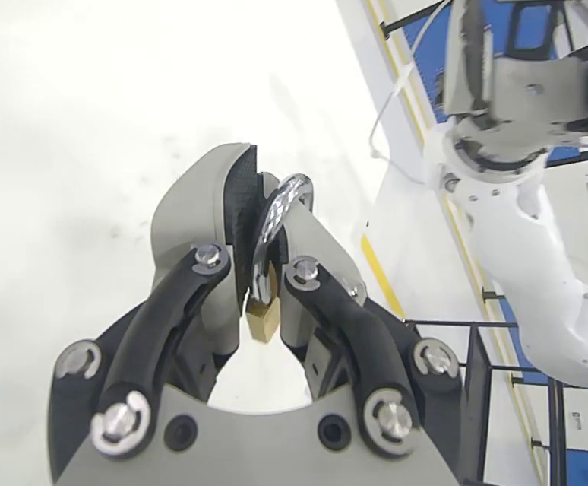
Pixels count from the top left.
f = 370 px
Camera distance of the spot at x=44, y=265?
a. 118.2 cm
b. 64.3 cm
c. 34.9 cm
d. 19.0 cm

d

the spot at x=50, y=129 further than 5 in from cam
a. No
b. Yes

b

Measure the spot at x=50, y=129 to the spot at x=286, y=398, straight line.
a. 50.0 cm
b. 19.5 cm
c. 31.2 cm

c

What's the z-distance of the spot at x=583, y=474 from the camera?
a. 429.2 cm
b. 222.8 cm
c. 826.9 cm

a

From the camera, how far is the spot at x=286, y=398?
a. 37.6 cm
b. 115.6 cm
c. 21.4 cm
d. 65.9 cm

a

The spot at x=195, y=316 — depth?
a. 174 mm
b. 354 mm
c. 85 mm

c

